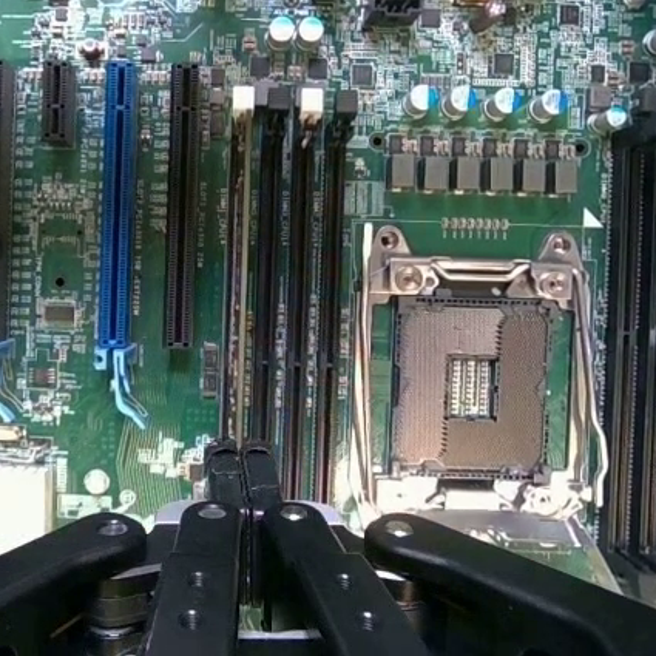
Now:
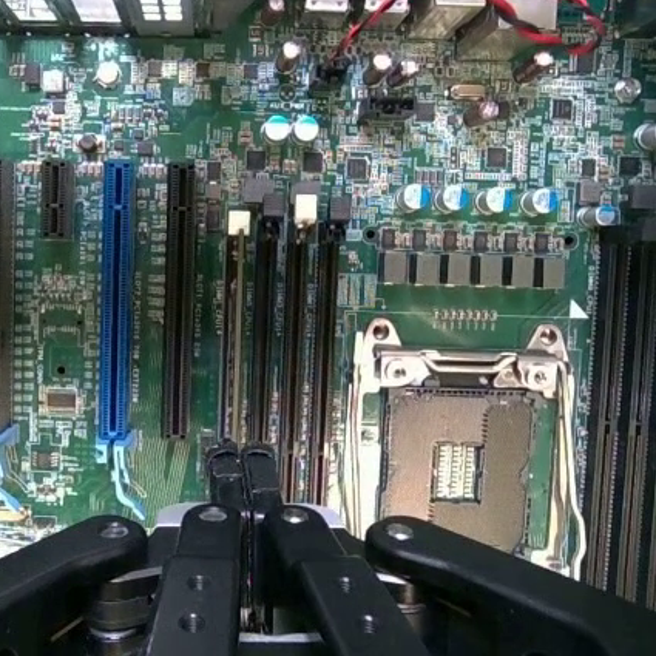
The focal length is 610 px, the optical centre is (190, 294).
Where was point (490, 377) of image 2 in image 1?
[503, 286]
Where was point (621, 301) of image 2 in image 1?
[636, 207]
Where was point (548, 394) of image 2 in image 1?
[564, 304]
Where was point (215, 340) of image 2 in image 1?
[219, 250]
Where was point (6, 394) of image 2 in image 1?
[3, 305]
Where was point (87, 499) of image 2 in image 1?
[84, 418]
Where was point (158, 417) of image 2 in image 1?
[159, 331]
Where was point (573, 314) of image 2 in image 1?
[587, 222]
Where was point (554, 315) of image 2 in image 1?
[568, 224]
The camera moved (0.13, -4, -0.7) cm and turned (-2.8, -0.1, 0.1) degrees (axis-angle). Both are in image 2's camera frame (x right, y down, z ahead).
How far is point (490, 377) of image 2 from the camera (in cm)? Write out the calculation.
Same point in image 1: (503, 286)
Lens distortion: small
Corrected for the turn = (503, 286) rotated by (2.8, 0.1, -0.1) degrees = (505, 256)
Shift in y = 256 - 377 = -121 px
Pixels from centre = 256 - 294 = -38 px
Depth = (focal length * move down - pixels from centre * move ahead) / shift = (610 * (-4) - (-38) * (-0.7)) / (-121) = (-2440 - 26.6) / (-121) = -2466.6 / (-121) = 20.4 cm
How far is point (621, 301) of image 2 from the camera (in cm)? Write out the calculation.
Same point in image 1: (636, 207)
Lens distortion: too large to triangulate
Depth by eye ~ 19.9 cm
